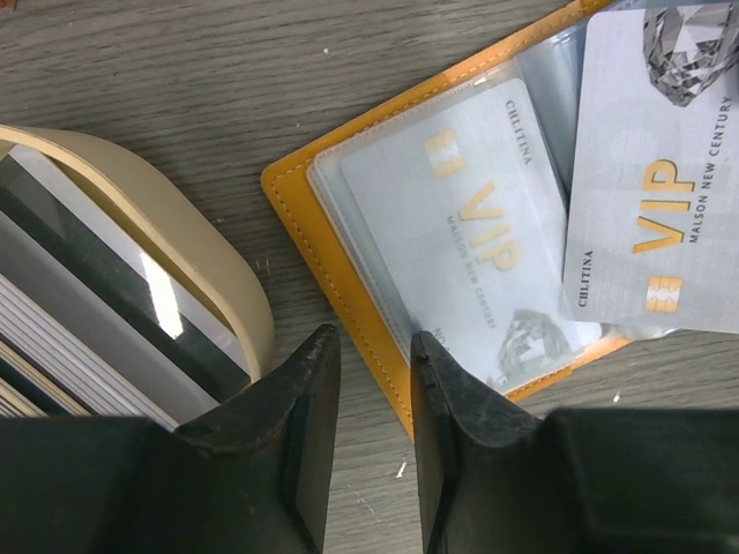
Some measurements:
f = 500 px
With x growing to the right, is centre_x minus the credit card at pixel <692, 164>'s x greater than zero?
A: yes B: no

B

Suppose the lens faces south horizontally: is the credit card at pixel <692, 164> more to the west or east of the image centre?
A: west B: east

A

